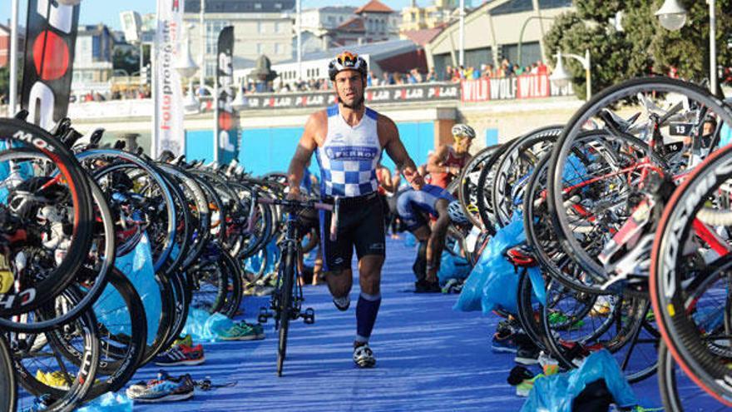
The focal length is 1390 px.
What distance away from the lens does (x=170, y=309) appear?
8.53 metres

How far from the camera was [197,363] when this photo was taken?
9422 millimetres

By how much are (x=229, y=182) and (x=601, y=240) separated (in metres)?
7.58

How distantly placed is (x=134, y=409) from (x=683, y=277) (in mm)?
3841

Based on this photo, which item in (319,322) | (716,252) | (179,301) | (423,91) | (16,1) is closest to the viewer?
(716,252)

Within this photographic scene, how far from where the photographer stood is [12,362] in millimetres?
5535

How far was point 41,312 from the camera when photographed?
22.0 feet

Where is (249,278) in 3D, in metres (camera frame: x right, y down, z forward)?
(-1.35, 0.84, 16.11)

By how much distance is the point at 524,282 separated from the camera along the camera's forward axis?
8312mm

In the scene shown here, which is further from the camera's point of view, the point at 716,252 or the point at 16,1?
the point at 16,1

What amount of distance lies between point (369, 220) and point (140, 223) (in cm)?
190

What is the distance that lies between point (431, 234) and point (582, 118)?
33.8ft

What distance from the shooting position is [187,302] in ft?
29.4

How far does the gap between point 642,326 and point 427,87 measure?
52211 mm

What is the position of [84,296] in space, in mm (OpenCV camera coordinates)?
(-1295, 417, 6406)

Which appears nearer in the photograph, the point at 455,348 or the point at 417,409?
the point at 417,409

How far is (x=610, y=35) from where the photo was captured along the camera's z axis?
3612 centimetres

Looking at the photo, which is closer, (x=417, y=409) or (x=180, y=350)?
(x=417, y=409)

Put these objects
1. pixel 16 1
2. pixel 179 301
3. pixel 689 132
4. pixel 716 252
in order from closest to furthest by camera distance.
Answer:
pixel 716 252
pixel 689 132
pixel 179 301
pixel 16 1

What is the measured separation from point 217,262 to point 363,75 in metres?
2.67

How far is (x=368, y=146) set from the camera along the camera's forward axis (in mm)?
9617

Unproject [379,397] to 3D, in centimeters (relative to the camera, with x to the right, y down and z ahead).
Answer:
(8, 109, 792)

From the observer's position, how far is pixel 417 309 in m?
13.6
